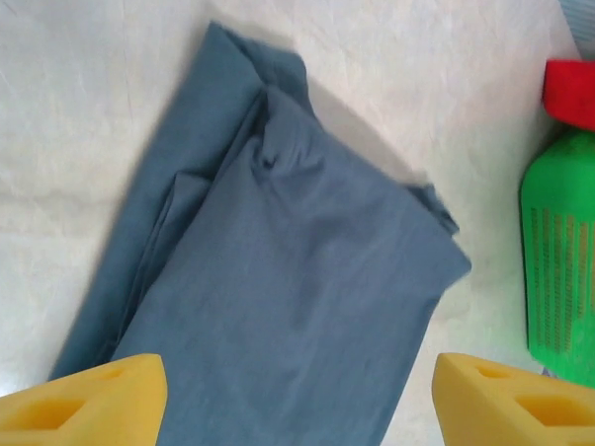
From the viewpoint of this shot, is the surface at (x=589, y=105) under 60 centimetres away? yes
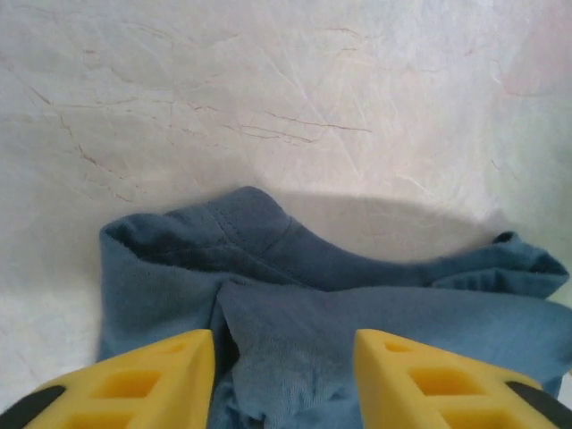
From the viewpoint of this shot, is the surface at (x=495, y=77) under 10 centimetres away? no
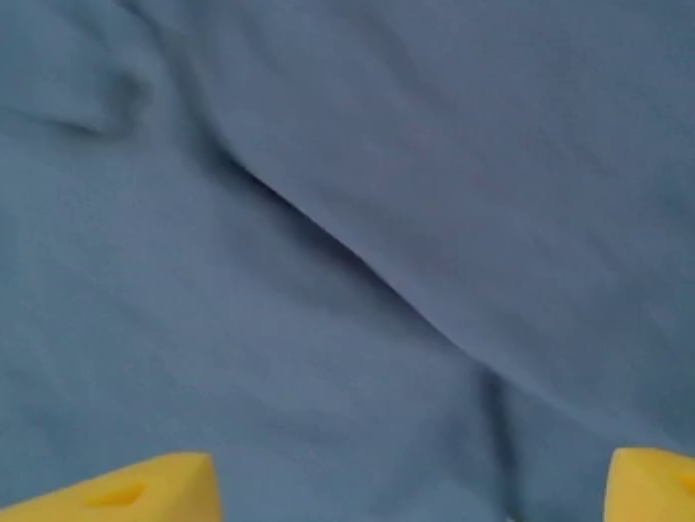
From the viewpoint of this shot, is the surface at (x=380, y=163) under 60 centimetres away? yes
